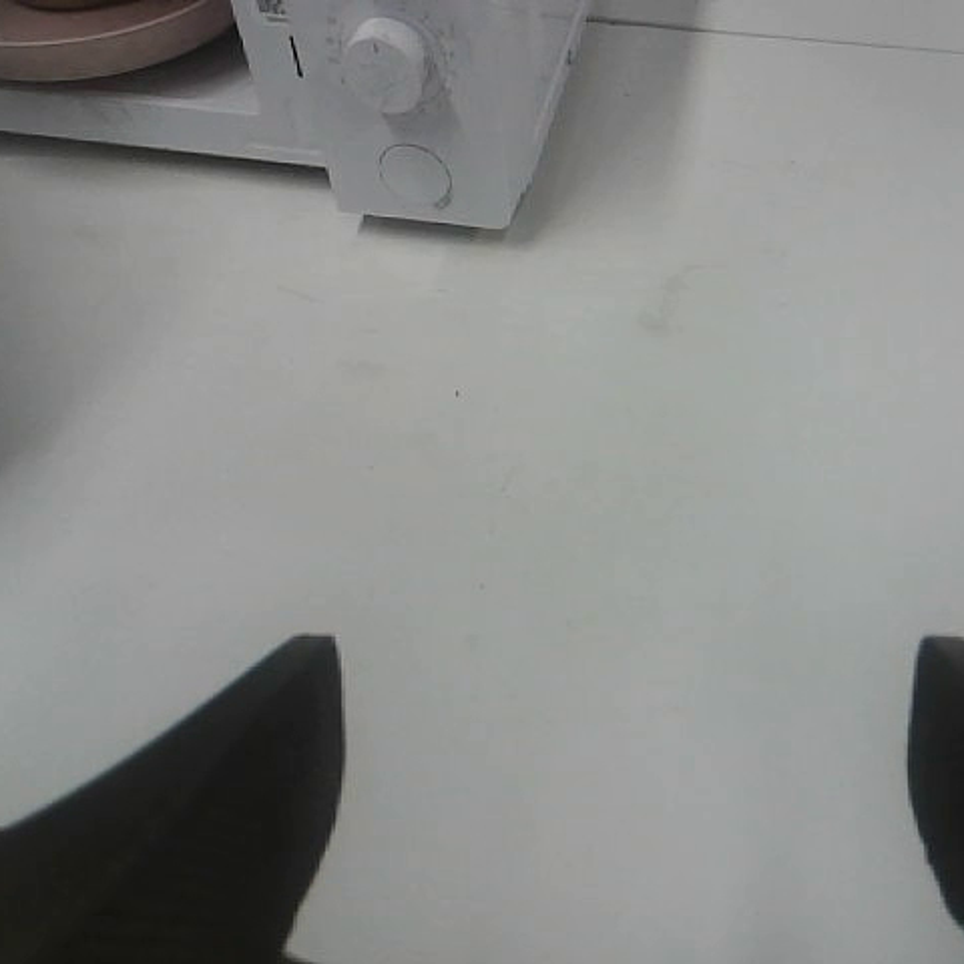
- Should the gripper move to the right or to the left in order to pull away from the microwave at pixel (422, 101)?
- right
- Quick one: left or right to back the gripper off from the round button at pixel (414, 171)?
- right
